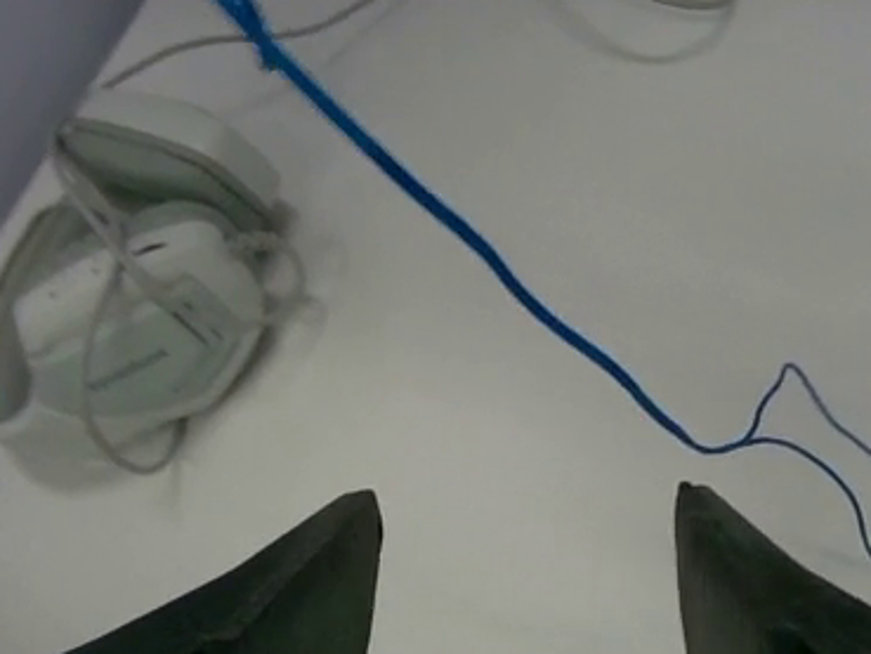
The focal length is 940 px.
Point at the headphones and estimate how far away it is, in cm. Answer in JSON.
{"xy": [126, 312], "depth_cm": 39.2}
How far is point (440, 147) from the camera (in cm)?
46.4
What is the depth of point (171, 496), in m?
0.450
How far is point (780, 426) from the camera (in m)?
0.327
